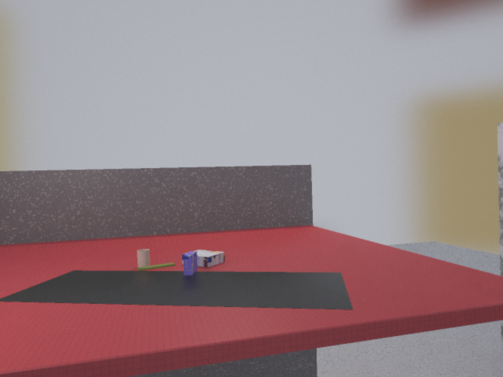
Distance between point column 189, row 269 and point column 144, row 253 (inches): 6.8
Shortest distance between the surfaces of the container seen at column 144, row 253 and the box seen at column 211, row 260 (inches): 3.4
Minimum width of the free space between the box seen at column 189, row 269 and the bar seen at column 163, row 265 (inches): 2.8
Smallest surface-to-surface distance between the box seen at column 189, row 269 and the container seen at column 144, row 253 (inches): 5.1
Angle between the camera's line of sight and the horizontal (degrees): 1
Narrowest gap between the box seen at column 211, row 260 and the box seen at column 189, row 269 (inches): 1.2
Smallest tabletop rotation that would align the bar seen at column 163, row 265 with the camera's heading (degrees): 60
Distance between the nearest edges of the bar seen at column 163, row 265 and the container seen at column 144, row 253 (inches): 0.3
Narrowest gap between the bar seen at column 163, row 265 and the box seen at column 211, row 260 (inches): 0.9
